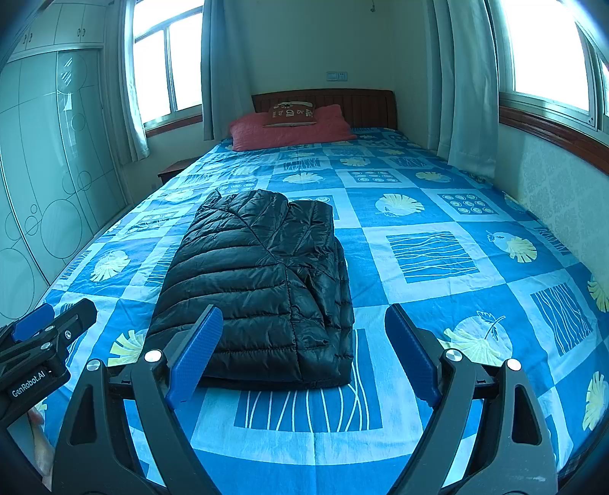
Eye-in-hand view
Prompt: Find the depth of the black quilted puffer jacket at (263, 286).
Response: 25.4 cm

Prompt: Find the depth of the spot at pixel (310, 231).
Response: 34.7 cm

Prompt: Find the depth of the spot at pixel (341, 60).
Response: 147.4 cm

Prompt: Find the depth of the spot at pixel (382, 435).
Response: 17.4 cm

Prompt: Find the depth of the blue patterned bed cover at (437, 248).
Response: 43.1 cm

Prompt: Find the depth of the wooden headboard at (357, 104).
Response: 162.8 cm

